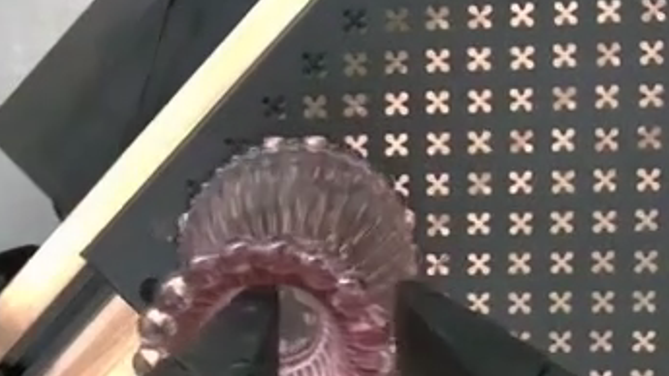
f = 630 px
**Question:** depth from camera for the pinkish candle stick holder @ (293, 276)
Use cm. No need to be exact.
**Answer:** The pinkish candle stick holder @ (293, 276) sits about 11 cm away.

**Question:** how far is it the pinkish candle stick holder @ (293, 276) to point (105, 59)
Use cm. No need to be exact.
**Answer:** 64 cm

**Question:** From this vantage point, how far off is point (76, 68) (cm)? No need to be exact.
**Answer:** About 69 cm.

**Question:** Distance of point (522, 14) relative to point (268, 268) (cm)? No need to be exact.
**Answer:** I'd say 11 cm.

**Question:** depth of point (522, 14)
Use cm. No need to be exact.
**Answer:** I'd say 18 cm.

